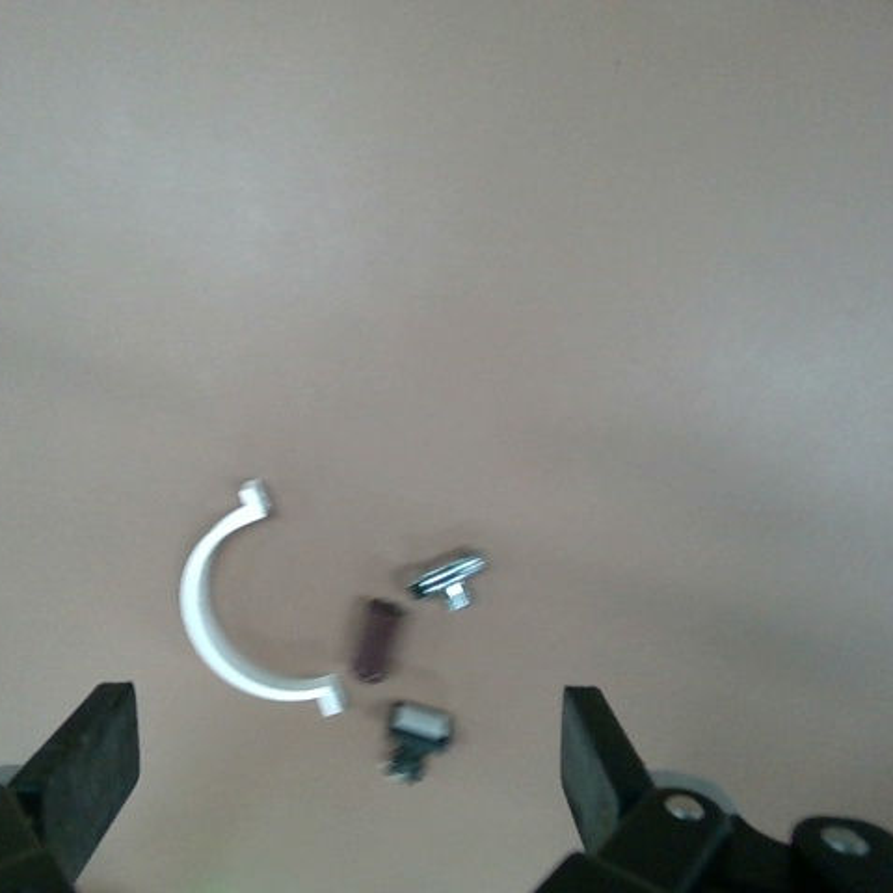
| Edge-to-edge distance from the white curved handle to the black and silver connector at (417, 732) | 3.6 centimeters |
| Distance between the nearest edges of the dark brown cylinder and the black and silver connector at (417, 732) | 3.1 centimeters |
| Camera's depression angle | 80° |
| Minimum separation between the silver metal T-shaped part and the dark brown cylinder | 1.8 centimeters |
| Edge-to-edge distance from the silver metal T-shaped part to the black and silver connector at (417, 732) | 9.1 centimeters |
